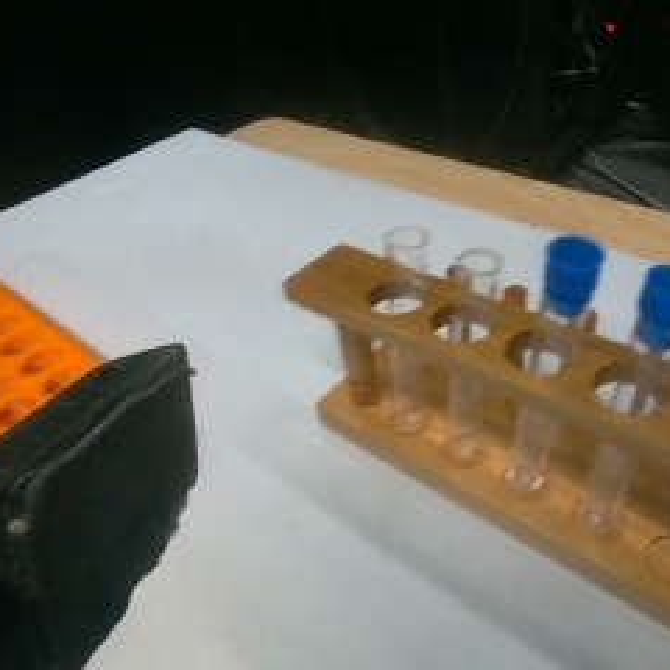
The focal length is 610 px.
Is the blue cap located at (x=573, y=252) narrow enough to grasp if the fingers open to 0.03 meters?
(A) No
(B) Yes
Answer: B
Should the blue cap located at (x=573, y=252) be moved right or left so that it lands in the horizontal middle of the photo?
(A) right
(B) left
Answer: B
